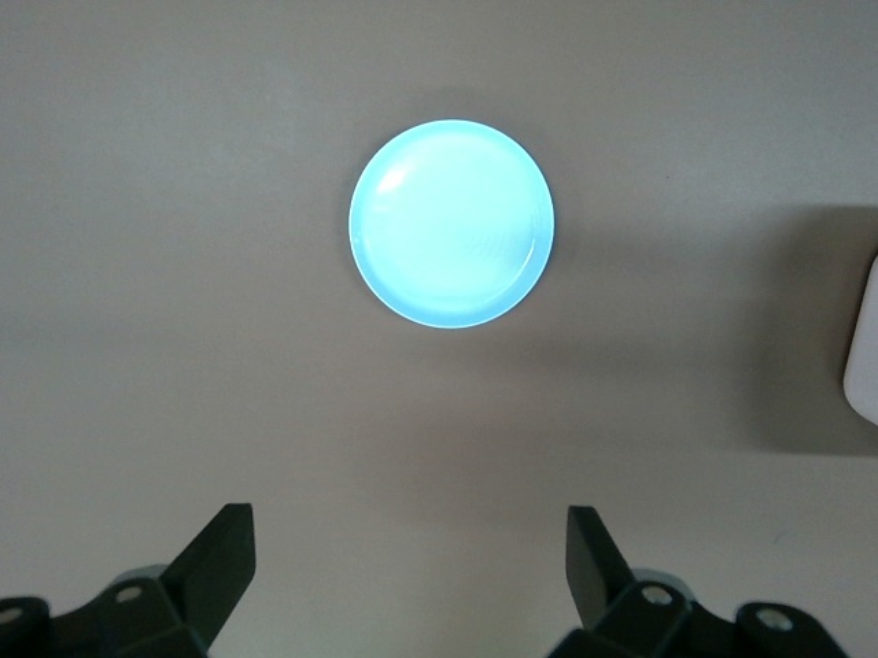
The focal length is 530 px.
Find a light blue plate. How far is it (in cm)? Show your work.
Pixel: (453, 215)
Edge pixels: (452, 121), (452, 326)
Size in pixels = 326 - 121 = 205 px
True size ≈ 18.5 cm
Depth = focal length × true size / size in pixels = 530 × 18.5 / 205 = 47.8 cm
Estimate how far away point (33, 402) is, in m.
0.535
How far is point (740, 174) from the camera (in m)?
0.490
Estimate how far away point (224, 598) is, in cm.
13.2
